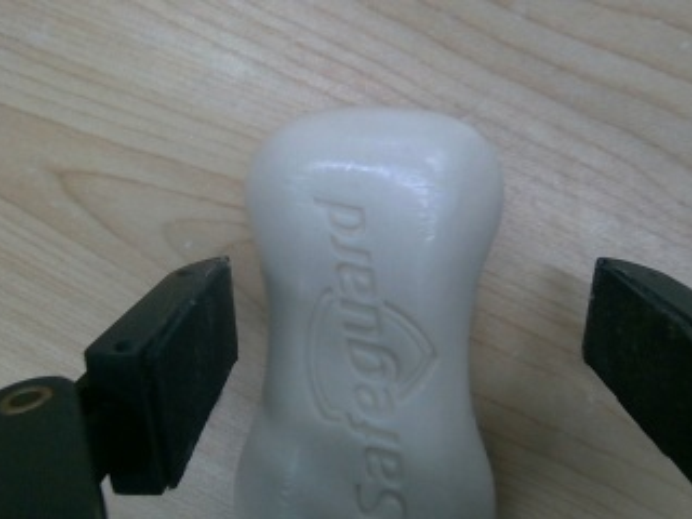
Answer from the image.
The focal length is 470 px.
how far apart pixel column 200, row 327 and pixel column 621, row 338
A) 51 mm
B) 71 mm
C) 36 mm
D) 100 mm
B
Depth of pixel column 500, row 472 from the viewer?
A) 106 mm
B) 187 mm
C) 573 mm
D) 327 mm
A
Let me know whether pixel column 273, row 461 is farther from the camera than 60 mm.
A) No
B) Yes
B
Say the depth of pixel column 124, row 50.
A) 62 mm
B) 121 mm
B
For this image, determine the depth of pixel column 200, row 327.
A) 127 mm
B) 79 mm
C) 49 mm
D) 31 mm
B
